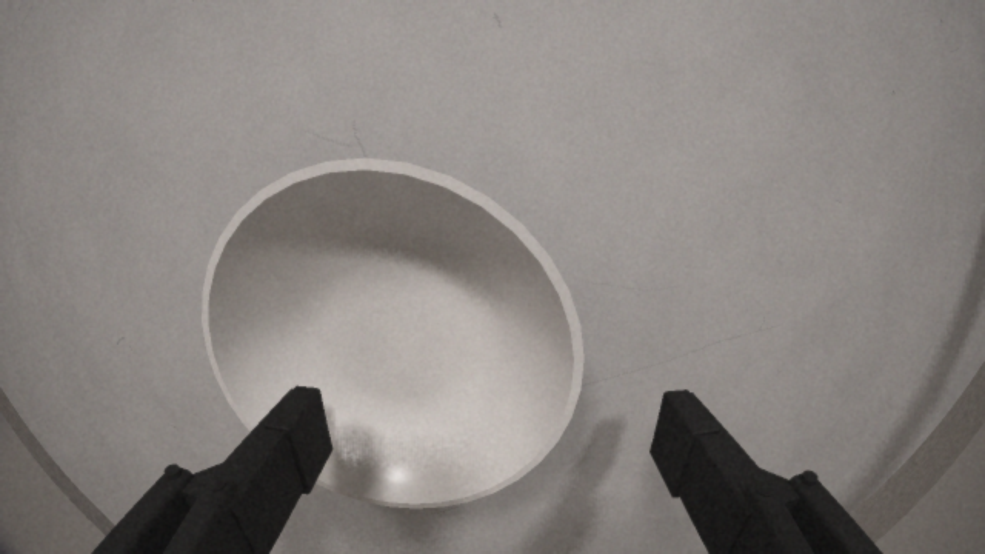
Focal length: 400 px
Operator: Follow the gripper's pointing line: does it get within 20 millimeters of the bowl at 396,328?
Robot: no
Operator: quick check: the point at 821,45 left or right of the tool tip
Robot: right
Operator: Is the point at 170,347 positioned to the left or right of the gripper in this frame?
Robot: left
